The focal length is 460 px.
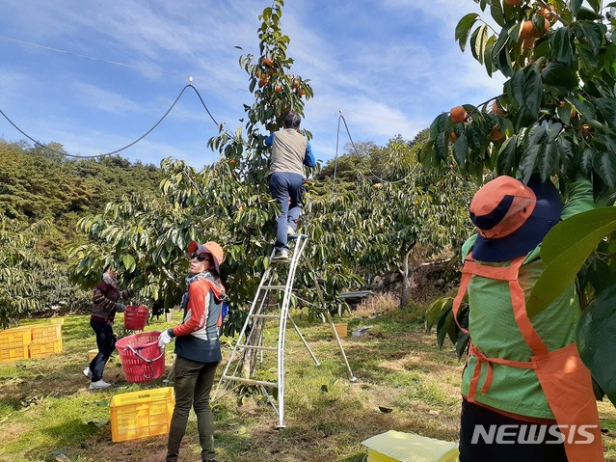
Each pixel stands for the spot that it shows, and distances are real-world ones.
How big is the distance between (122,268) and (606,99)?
3996 millimetres

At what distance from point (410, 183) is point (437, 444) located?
9.42m

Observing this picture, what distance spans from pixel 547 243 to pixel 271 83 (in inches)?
183

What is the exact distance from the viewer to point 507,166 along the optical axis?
61.4 inches

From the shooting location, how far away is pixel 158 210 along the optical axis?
4.47 m

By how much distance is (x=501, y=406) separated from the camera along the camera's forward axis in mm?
1521

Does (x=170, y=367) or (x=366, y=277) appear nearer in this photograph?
(x=170, y=367)

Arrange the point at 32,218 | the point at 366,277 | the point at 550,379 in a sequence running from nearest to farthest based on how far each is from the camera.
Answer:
the point at 550,379, the point at 366,277, the point at 32,218

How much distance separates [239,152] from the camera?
188 inches

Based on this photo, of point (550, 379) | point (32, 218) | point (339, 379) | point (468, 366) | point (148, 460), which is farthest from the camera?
point (32, 218)

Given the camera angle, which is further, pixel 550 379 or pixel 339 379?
pixel 339 379

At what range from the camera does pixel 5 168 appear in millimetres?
25656

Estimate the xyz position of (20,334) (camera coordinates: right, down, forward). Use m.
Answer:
(-4.82, 1.73, 7.65)

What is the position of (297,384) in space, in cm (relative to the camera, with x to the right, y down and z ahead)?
(-12, 173, 515)

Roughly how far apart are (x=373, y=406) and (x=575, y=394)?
3.36m

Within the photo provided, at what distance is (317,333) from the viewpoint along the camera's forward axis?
31.1 ft

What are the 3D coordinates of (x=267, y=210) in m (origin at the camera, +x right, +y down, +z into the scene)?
(-0.40, -0.20, 4.49)

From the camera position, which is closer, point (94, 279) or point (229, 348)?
point (94, 279)

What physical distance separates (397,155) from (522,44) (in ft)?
33.5

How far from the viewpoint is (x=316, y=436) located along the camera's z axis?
3754 mm

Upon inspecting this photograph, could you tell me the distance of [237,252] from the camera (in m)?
4.30

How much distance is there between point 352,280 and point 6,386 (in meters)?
4.62

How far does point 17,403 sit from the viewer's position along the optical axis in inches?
194
